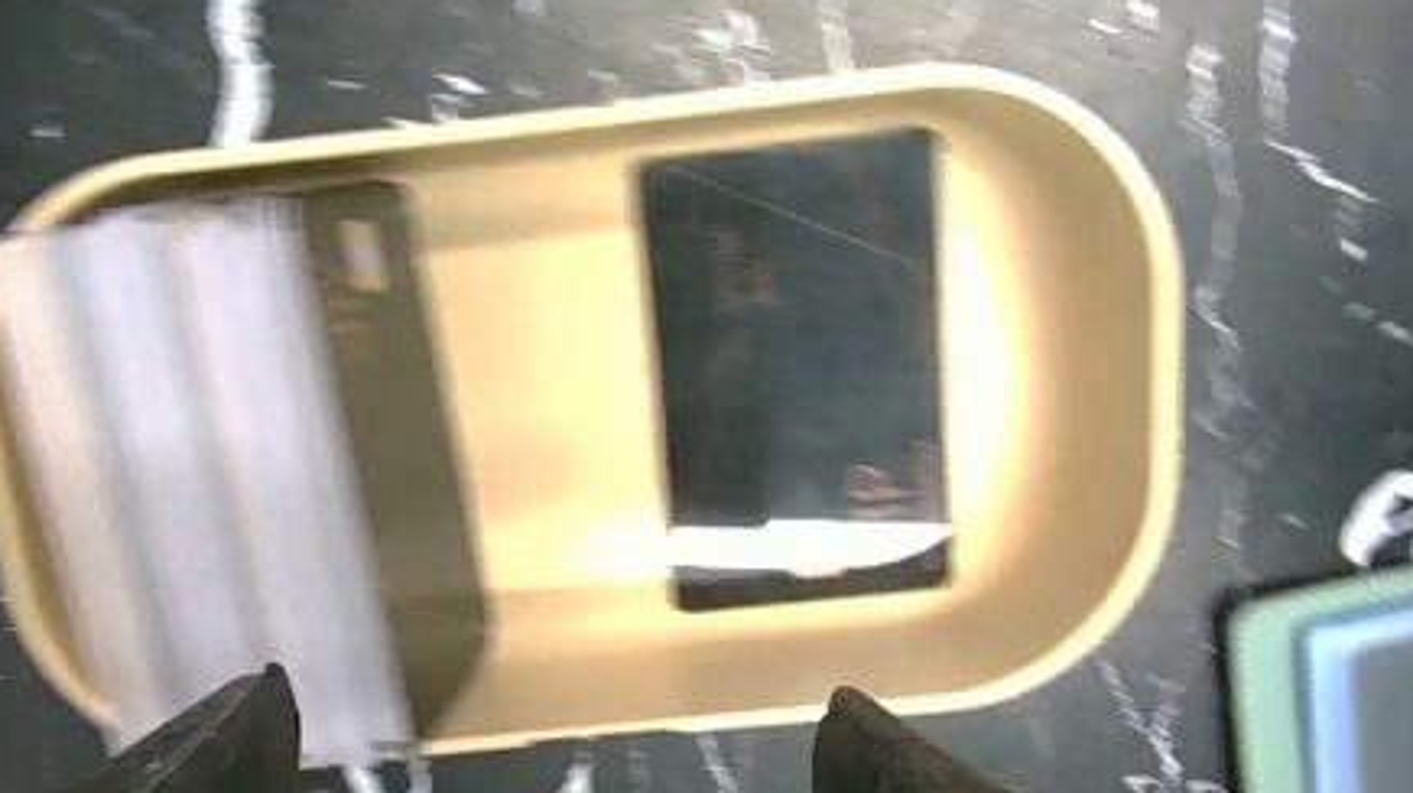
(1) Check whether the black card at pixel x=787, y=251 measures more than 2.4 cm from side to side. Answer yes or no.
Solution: yes
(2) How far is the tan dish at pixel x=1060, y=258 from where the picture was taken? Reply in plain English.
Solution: The tan dish at pixel x=1060, y=258 has a depth from the camera of 21.3 cm.
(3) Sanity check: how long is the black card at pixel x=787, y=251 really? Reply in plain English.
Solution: End to end, the black card at pixel x=787, y=251 spans about 8.3 cm.
